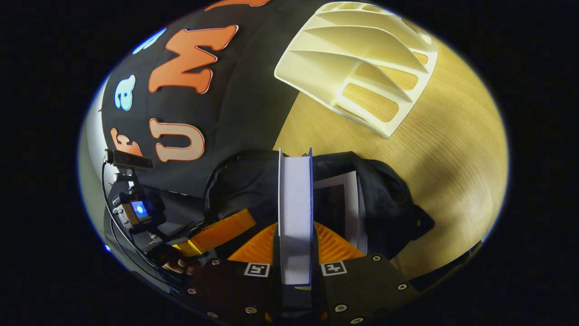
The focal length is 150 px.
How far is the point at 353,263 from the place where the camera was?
0.201 ft

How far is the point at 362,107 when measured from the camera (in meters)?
0.26

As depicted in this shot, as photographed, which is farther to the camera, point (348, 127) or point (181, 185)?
point (181, 185)

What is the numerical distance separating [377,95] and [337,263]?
0.30 meters

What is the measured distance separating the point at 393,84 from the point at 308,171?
24.7 centimetres

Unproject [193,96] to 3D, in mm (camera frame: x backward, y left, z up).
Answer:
(-411, 382, 319)

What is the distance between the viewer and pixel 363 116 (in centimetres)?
25.3

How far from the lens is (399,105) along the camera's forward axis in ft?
0.56

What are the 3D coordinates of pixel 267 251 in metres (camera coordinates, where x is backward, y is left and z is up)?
(-0.090, 0.017, -0.069)

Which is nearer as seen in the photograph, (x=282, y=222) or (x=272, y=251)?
(x=272, y=251)

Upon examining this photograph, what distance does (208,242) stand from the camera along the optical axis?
12.2 cm

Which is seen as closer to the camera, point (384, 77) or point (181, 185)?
point (384, 77)

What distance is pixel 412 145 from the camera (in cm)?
15.7

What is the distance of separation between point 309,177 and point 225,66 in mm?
545

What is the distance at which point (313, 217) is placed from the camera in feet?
0.42

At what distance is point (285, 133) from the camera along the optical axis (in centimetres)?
66.6

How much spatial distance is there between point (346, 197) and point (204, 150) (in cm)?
71.0
